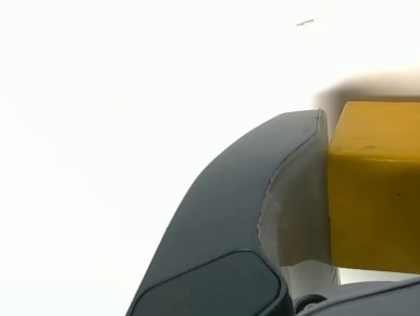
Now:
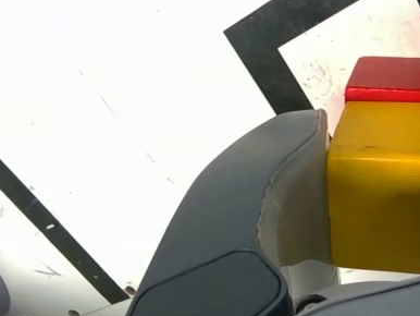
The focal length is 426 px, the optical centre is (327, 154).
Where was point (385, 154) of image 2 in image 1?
moved
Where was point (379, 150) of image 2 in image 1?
moved
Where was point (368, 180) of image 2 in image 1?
moved
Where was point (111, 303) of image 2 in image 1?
out of view
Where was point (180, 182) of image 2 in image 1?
out of view
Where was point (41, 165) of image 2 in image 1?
out of view
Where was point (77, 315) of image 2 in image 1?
out of view
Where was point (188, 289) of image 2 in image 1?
on the gripper
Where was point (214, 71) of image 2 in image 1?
out of view
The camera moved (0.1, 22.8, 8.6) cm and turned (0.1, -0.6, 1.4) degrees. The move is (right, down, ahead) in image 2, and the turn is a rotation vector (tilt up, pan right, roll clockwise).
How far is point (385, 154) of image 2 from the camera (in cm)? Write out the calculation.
Same point in image 1: it moved, so can't triangulate
Depth ≈ 11.2 cm
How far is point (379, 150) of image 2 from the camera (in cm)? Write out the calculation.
Same point in image 1: it moved, so can't triangulate
Depth ≈ 11.3 cm
